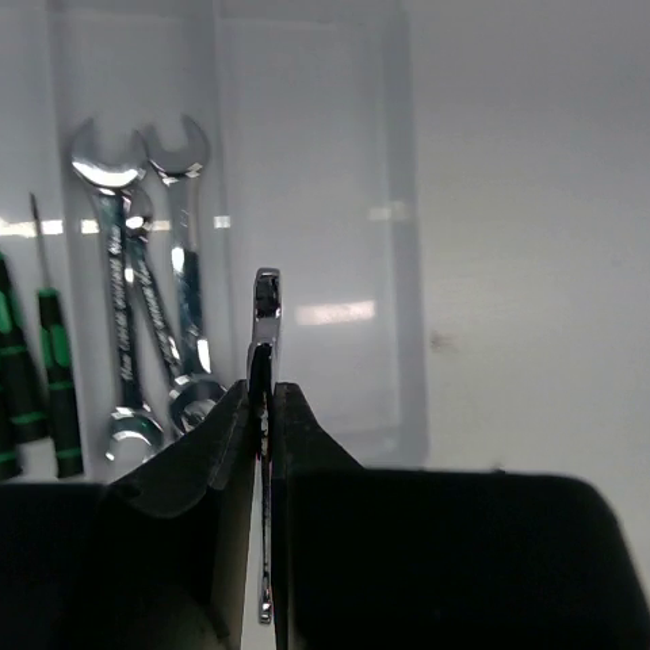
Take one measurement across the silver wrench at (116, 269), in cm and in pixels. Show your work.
Physical size ≈ 15.9 cm
Edges: (108, 165), (132, 461)
Apparent size = √((132 - 108)² + (461 - 165)²) = 297 px
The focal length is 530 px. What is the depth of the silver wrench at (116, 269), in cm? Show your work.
Distance = focal length × physical size / apparent size = 530 × 15.9 / 297 = 28.4 cm
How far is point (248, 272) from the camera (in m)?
0.299
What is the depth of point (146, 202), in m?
0.282
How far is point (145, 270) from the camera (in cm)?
28.3
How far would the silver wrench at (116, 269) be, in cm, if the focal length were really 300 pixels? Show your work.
Distance = focal length × physical size / apparent size = 300 × 15.9 / 297 = 16.1 cm
